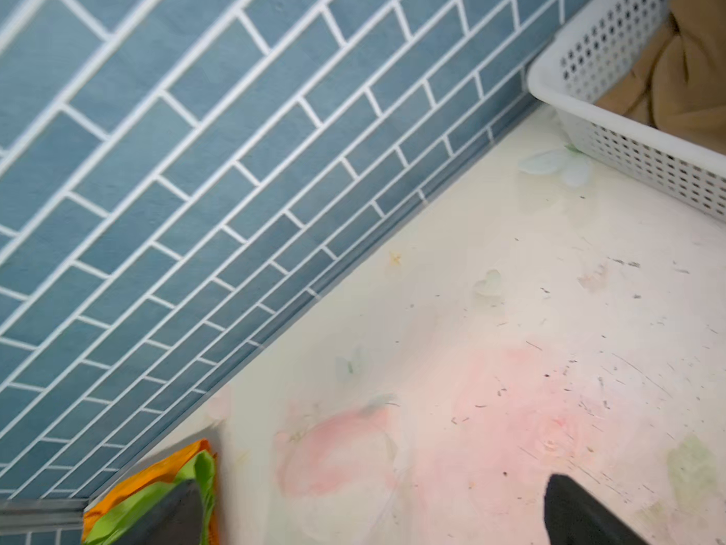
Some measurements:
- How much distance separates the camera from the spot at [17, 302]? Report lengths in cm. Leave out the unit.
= 35.8
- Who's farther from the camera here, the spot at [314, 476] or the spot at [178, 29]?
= spot at [314, 476]
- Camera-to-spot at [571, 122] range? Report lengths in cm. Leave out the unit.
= 37.0
